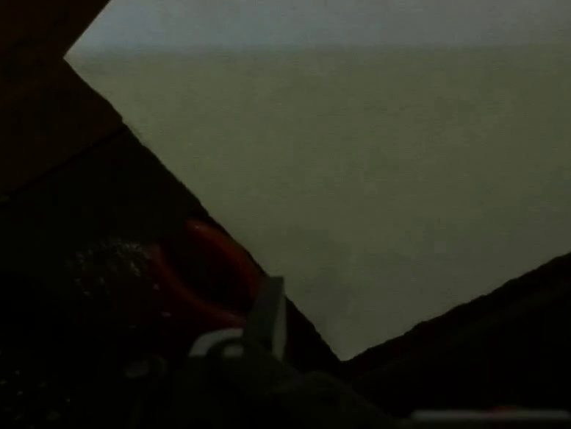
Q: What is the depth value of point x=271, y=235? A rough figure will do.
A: Point x=271, y=235 appears at a camera distance of 33cm.
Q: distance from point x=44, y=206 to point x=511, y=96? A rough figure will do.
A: The Euclidean distance from point x=44, y=206 to point x=511, y=96 measures 27cm.
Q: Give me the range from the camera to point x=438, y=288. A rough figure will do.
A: The estimated depth of point x=438, y=288 from the camera is 34cm.
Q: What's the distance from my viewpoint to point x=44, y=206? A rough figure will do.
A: The z-distance from the camera to point x=44, y=206 is 32cm.
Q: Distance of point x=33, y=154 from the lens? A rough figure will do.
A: Point x=33, y=154 has a depth from the camera of 30cm.
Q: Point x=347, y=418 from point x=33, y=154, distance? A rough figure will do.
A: Point x=347, y=418 and point x=33, y=154 are 27cm apart.
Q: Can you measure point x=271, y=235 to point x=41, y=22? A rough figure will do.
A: The actual distance between point x=271, y=235 and point x=41, y=22 is close to 16cm.
